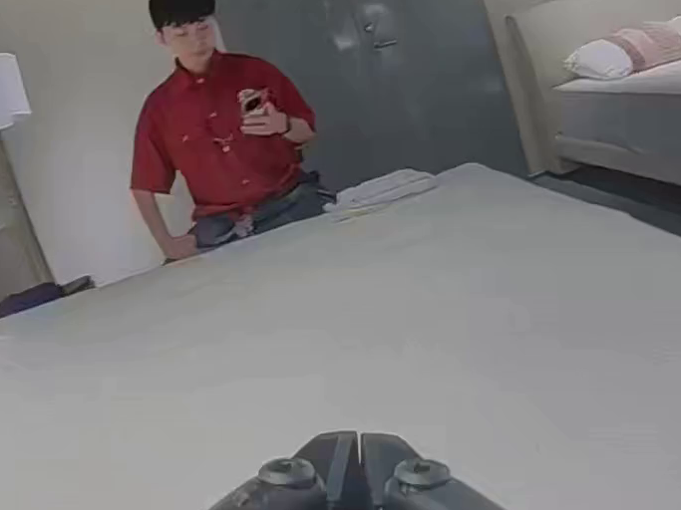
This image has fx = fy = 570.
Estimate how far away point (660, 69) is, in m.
2.39
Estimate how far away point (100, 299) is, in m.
1.31
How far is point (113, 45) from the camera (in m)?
2.78
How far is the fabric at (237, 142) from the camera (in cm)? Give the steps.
Real size ≈ 53.2 cm
Endpoints: (141, 110), (299, 163)
Size in the image = √((299 − 141)² + (163 − 110)²) = 167 px
Distance = focal length × real size ÷ size in the image = 570 × 53.2 ÷ 167 = 181.6 cm
